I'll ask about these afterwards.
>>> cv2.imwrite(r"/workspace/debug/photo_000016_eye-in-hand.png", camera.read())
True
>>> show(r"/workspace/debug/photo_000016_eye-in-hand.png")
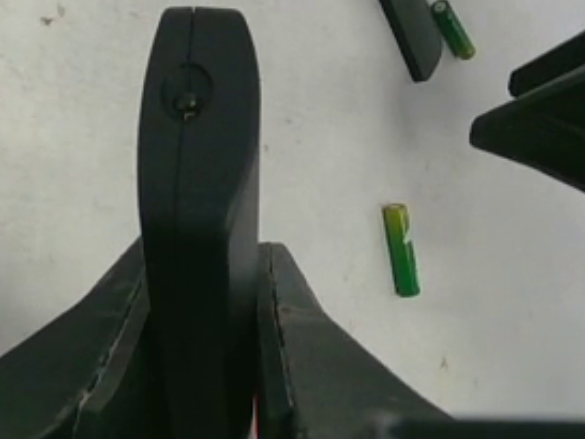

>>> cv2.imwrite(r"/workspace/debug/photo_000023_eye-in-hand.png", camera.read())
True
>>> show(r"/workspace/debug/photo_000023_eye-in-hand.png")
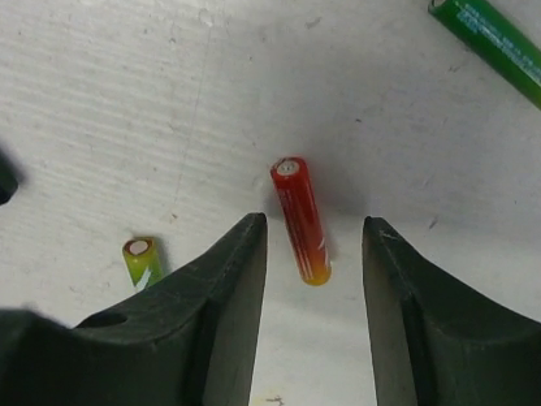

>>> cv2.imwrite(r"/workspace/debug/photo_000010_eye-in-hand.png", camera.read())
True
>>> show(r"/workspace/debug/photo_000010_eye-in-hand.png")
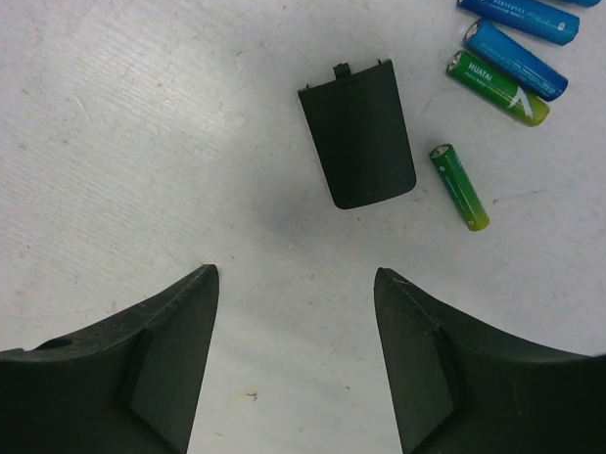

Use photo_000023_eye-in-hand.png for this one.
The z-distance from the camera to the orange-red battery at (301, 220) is 0.151 metres.
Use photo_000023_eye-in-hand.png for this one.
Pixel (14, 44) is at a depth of 0.133 metres.
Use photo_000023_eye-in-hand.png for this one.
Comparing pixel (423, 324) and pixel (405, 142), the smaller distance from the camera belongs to pixel (423, 324).
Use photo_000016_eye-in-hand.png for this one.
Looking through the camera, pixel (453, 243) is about 0.463 metres away.
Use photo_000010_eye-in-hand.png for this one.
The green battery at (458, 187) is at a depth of 0.167 metres.
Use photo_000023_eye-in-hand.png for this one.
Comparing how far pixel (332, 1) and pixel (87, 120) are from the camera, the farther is pixel (87, 120).
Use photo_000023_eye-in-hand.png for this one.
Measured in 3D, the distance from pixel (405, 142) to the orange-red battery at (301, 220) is 0.038 metres.
